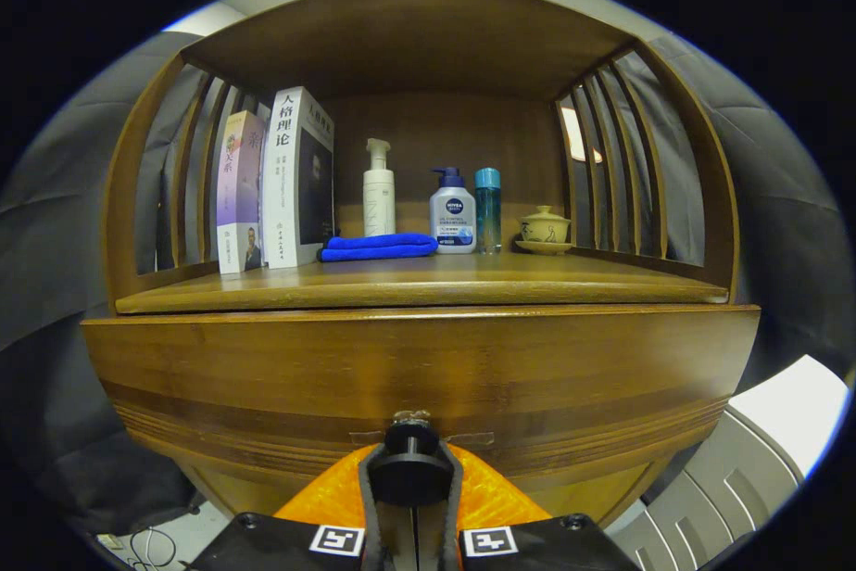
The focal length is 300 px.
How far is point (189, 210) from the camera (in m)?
0.265
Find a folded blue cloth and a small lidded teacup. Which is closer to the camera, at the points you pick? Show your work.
Folded blue cloth: pixel (379, 247), depth: about 33.5 cm
Small lidded teacup: pixel (545, 228), depth: about 37.6 cm
Depths: 33.5 < 37.6
Closer: folded blue cloth
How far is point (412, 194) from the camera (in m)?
0.453
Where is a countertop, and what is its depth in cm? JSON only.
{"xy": [421, 288], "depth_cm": 15.4}
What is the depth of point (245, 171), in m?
0.267
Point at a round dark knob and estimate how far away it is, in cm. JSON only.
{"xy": [410, 464], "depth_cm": 11.8}
